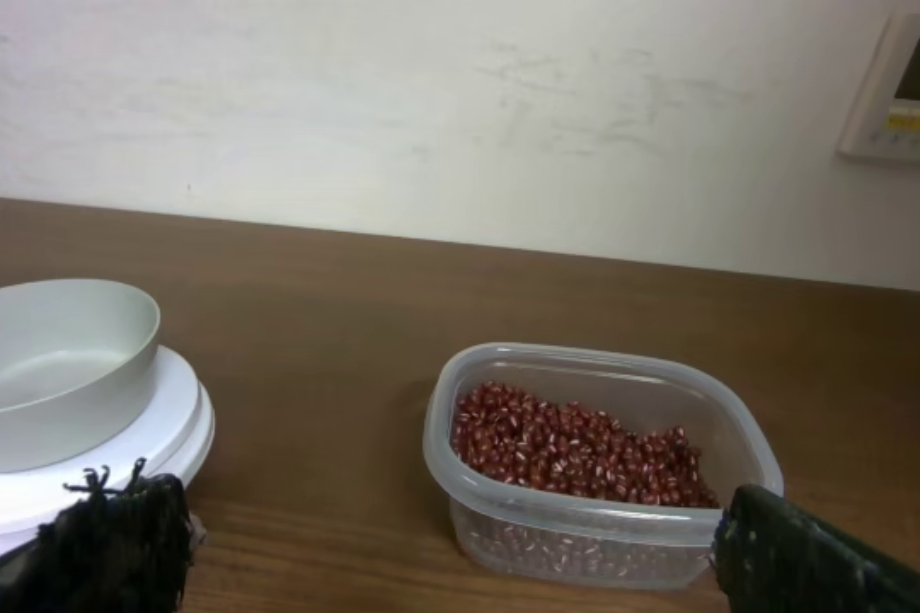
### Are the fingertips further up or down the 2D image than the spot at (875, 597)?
The fingertips are further up in the 2D image.

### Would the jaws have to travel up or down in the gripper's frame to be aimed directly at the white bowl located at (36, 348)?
For pointing at the white bowl located at (36, 348), the required vertical shift in the gripper's own frame is down.

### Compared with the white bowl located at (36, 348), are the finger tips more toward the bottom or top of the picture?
The finger tips are closer to the bottom edge than the white bowl located at (36, 348).

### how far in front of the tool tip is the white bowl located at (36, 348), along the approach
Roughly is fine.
The white bowl located at (36, 348) is 20 cm ahead.

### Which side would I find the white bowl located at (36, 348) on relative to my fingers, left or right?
Looks like left.

